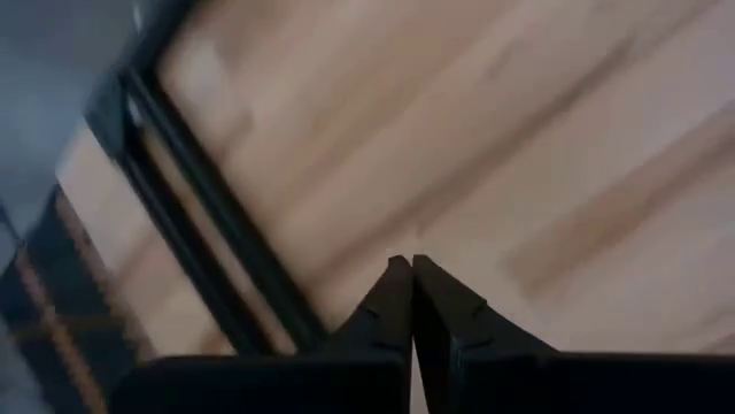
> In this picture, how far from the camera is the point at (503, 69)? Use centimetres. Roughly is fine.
21 centimetres
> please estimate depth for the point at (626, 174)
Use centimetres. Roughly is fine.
20 centimetres
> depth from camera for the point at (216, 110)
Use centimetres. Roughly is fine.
30 centimetres
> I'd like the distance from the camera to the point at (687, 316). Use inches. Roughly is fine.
8 inches
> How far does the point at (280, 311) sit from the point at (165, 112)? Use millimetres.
191 millimetres
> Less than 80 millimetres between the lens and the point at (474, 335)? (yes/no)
yes
